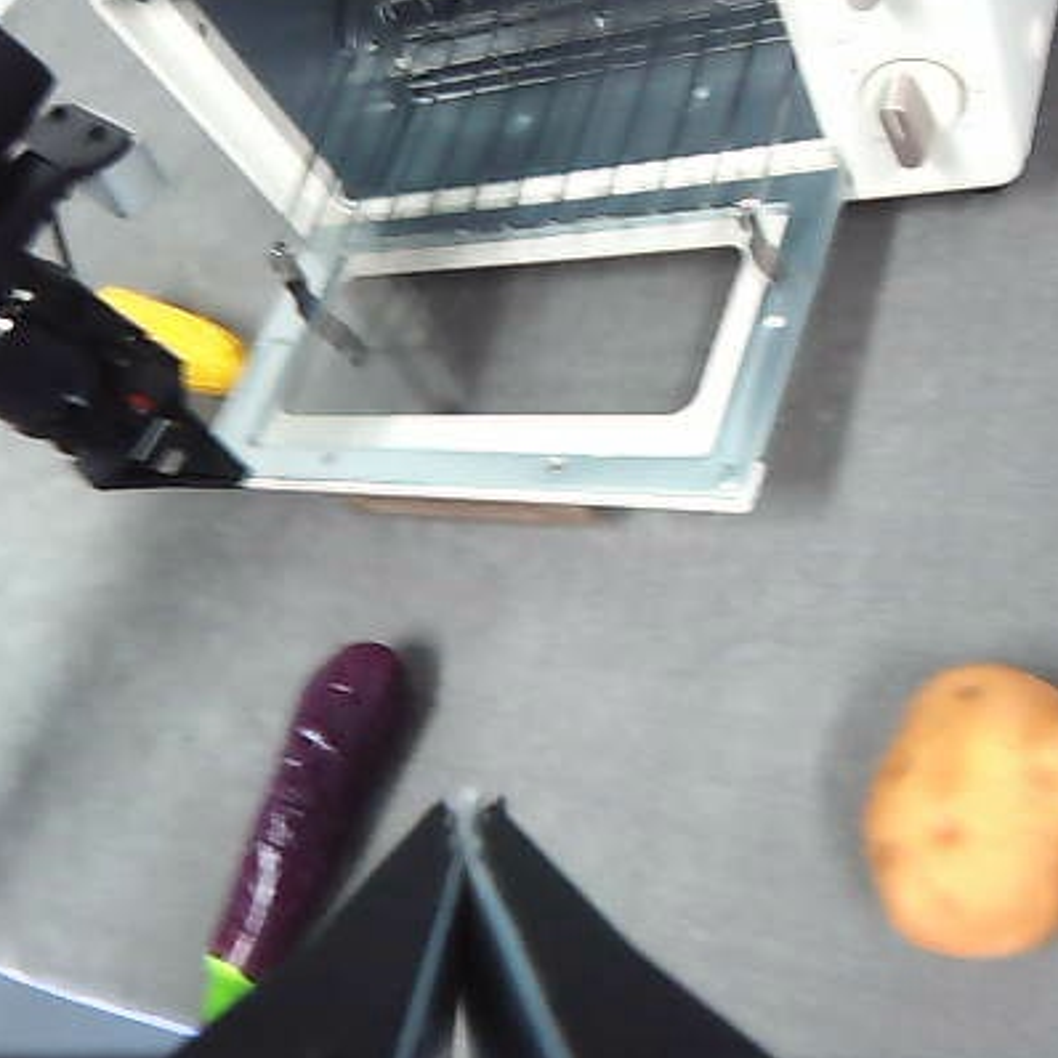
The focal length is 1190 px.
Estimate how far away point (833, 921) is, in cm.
41.2
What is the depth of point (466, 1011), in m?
0.121
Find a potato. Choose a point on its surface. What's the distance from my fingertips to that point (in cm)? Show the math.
Where the fingertips would meet: at (474, 828), depth ≈ 13.4 cm
Potato: at (984, 809), depth ≈ 35.2 cm
Forward = object depth - fingertip depth = 35.2 - 13.4 = 21.8 cm
Right of the fingertips ≈ 14.9 cm
Down from the fingertips ≈ 3.6 cm
Distance = √(forward² + right² + down²) = √(21.8² + 14.9² + 3.6²) = 26.6 cm
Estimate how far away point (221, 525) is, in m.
0.644
